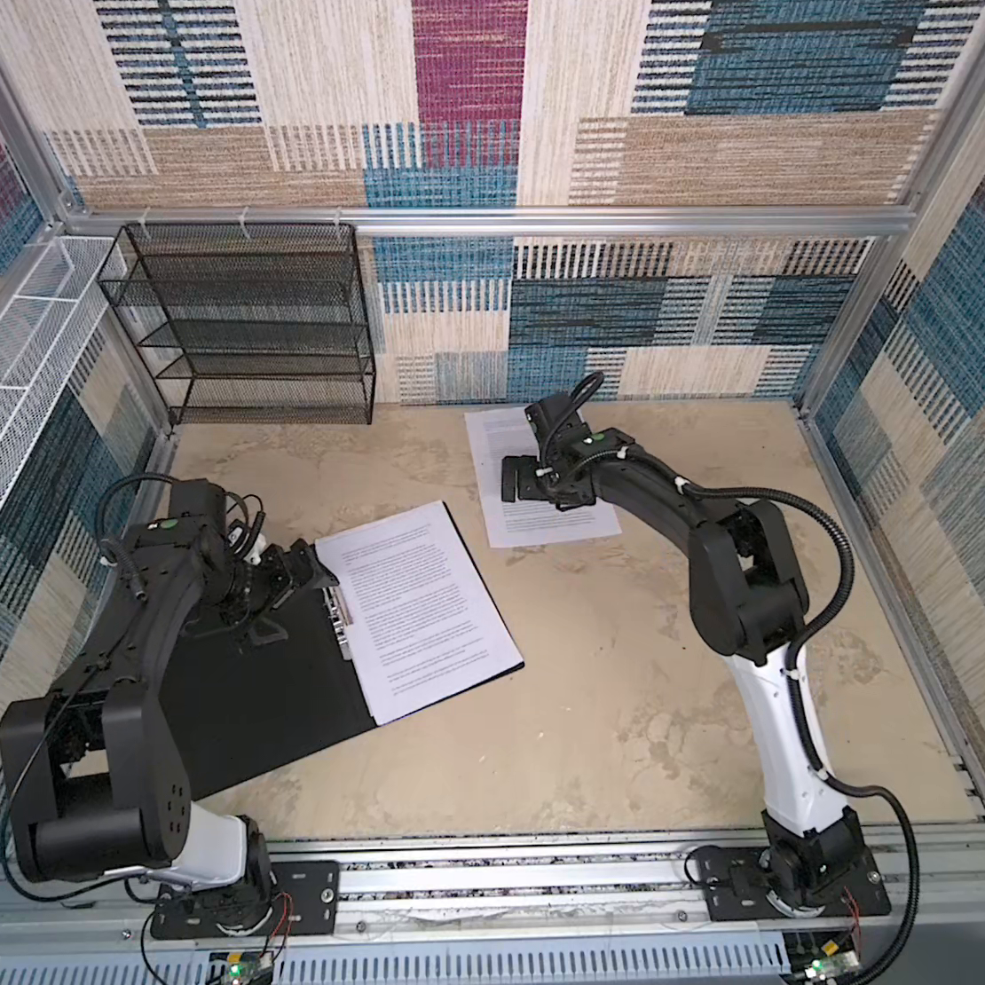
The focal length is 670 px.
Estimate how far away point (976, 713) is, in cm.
88.5
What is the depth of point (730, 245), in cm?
103.5
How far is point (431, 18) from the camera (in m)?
0.774
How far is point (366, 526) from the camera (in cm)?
107.3
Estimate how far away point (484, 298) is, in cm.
109.8
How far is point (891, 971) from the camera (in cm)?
70.0
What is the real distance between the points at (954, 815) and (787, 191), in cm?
84.3
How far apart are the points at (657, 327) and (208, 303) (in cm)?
75.1
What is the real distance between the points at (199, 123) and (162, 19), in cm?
11.7
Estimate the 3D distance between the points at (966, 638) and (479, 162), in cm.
91.6
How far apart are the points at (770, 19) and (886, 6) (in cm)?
13.2
